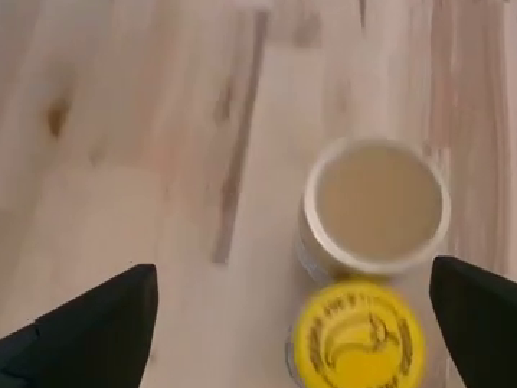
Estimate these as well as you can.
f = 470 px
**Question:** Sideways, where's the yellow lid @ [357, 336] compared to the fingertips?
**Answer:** 2.9 cm right

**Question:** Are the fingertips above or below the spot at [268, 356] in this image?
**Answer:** above

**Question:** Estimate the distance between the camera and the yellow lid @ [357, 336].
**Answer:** 17.1 cm

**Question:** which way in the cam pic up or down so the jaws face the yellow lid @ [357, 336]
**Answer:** down

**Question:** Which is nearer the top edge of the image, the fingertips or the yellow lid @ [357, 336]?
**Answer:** the fingertips

